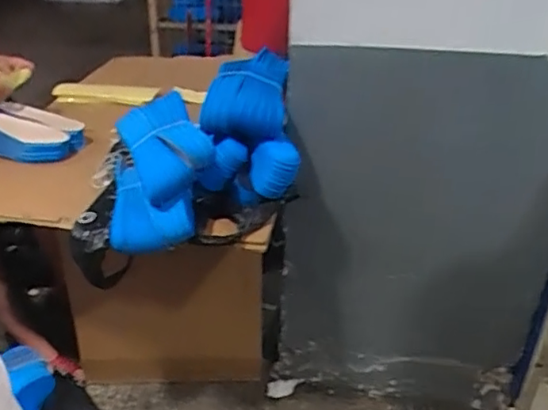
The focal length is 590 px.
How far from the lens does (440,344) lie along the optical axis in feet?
4.98

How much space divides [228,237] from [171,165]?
0.601 ft

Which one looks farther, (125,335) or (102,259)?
(125,335)

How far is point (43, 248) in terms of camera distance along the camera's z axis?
1905mm

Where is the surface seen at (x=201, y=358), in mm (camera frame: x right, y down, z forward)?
(-202, 426, 1621)

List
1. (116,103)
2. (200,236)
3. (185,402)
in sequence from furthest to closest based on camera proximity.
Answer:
(116,103) → (185,402) → (200,236)

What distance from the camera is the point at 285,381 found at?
1626 mm

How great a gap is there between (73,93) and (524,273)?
1426 millimetres

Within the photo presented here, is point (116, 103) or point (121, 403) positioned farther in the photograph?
point (116, 103)

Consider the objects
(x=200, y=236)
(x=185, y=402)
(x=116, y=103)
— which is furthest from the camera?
(x=116, y=103)

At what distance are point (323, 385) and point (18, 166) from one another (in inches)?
39.34

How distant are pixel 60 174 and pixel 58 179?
3.3 centimetres

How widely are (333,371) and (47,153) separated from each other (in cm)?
93.6

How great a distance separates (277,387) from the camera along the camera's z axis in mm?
1613

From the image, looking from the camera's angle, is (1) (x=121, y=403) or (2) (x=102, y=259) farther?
(1) (x=121, y=403)

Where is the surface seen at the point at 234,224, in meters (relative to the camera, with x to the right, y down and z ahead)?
(-0.081, 0.039, 1.192)

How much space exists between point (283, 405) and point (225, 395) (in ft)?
0.52

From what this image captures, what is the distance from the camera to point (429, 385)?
1573 mm

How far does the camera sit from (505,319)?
143.6 centimetres

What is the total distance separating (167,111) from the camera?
127.3cm

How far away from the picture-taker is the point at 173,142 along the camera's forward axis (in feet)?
3.85

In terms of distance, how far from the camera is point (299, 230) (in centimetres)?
139.0

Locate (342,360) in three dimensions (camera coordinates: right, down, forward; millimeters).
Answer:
(181, 412, 1573)
